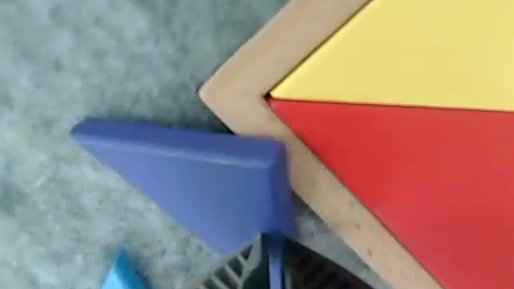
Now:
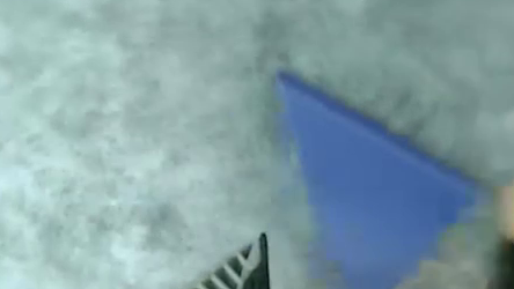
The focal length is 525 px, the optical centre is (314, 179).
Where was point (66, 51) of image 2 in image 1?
out of view
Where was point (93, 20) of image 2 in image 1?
out of view
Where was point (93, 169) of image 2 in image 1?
out of view
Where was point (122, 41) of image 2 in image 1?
out of view
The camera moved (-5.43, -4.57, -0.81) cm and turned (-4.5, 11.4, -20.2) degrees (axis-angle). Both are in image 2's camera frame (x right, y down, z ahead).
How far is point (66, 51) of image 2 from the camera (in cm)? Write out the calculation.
Same point in image 1: out of view, so can't triangulate
Depth by eye ≈ 10.2 cm
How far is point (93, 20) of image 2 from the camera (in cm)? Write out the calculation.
Same point in image 1: out of view, so can't triangulate
Depth by eye ≈ 9.9 cm
